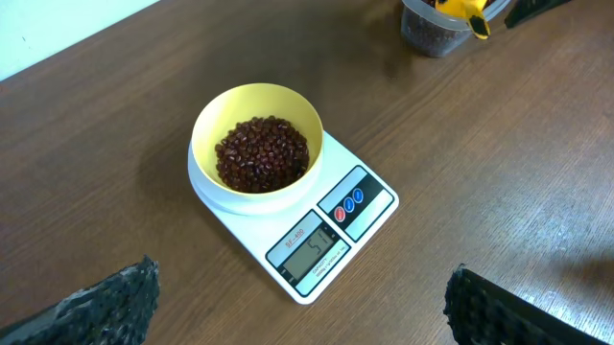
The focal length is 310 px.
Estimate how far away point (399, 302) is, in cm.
30.4
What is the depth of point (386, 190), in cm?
33.8
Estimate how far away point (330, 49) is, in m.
0.452
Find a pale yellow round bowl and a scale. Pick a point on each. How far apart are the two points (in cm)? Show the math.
Pale yellow round bowl: pixel (254, 100), depth ≈ 32.1 cm
Scale: pixel (303, 240), depth ≈ 30.8 cm
Gap across the image ≈ 15.0 cm
Depth gap = 32.1 - 30.8 = 1.3 cm
Distance = √(gap across the image² + depth gap²) = √(15.0² + 1.3²) = 15.1 cm
